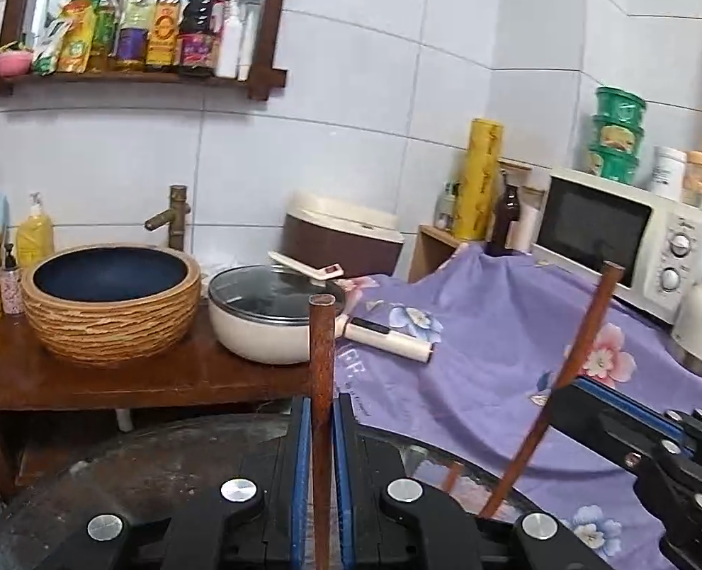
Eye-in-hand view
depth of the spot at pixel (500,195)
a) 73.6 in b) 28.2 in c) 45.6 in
c

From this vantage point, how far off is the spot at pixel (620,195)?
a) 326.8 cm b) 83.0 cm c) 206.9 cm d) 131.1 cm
b

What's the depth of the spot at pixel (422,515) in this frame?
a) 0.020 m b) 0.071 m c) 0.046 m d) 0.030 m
b

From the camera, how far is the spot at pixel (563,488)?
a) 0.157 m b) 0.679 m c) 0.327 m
b

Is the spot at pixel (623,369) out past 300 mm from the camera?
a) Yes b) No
a

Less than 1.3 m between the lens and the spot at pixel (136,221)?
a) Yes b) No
a

